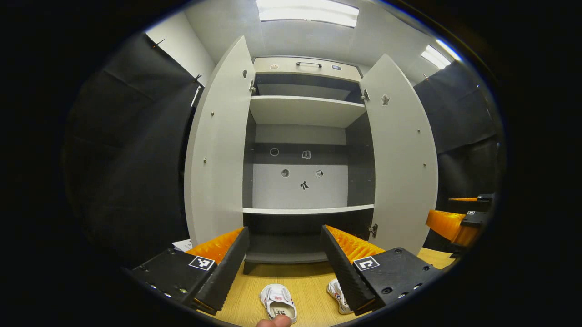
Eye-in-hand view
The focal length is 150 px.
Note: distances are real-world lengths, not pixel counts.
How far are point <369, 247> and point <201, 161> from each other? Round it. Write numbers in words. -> twenty-five centimetres
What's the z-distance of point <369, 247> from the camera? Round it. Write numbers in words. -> nine centimetres
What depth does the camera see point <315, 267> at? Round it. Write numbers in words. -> forty-eight centimetres
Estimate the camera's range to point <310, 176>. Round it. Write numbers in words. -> seventy-four centimetres
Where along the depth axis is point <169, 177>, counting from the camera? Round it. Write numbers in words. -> seventy-one centimetres
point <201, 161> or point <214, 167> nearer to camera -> point <201, 161>
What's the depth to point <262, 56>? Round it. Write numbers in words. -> fifty-two centimetres
